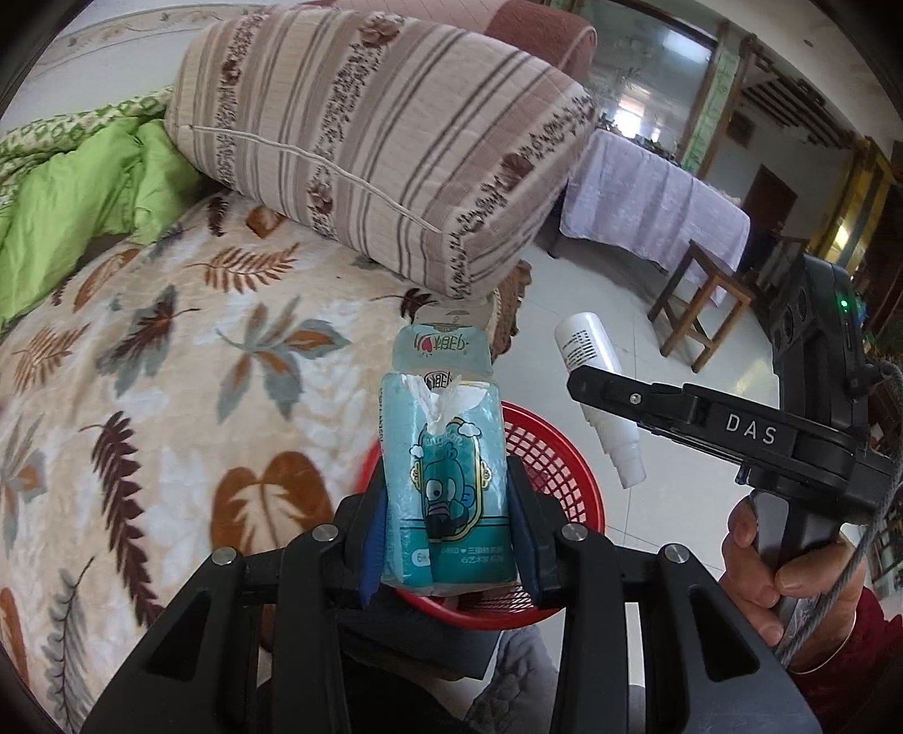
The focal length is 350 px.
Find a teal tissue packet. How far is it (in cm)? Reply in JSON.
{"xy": [446, 469], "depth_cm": 10.2}
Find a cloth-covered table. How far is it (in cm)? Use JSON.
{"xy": [655, 204], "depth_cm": 132.9}
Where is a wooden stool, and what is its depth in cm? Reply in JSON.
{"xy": [700, 300], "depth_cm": 117.4}
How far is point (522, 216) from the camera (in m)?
0.34
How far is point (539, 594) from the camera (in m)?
0.06
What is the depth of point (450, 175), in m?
0.32
